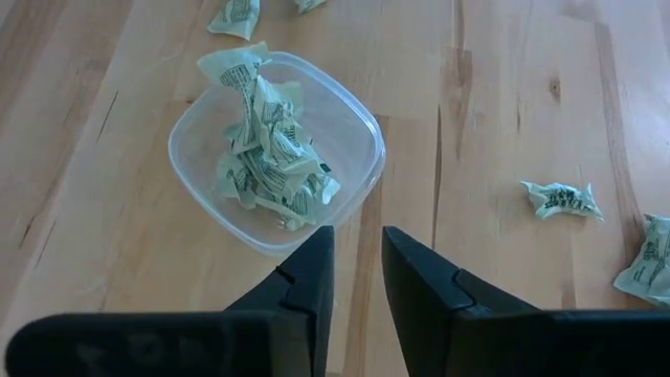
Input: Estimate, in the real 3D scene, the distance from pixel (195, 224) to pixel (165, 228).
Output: roughly 1.6cm
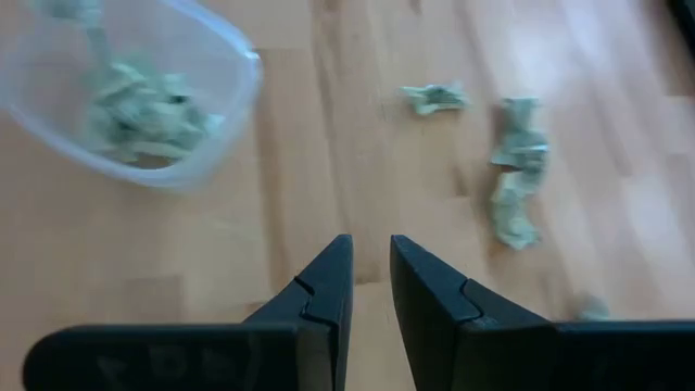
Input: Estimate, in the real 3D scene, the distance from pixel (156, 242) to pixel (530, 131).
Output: roughly 23.9cm
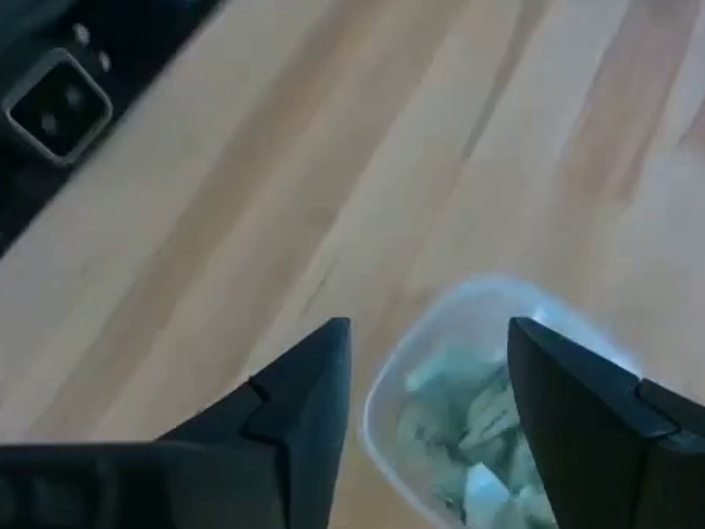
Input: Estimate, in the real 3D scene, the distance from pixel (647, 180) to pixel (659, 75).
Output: roughly 7.4cm
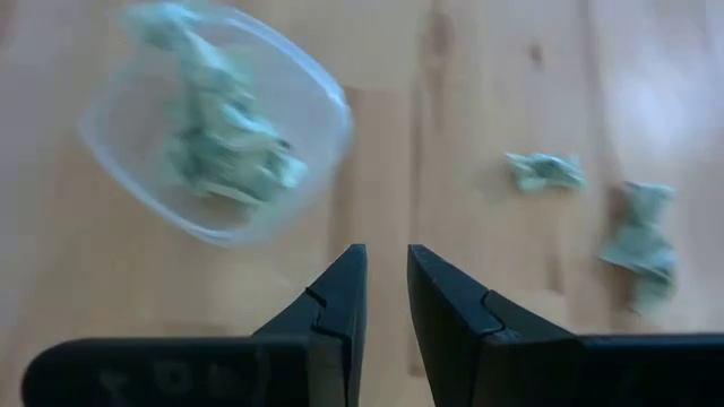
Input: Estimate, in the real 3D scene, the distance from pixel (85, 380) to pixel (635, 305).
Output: roughly 24.8cm
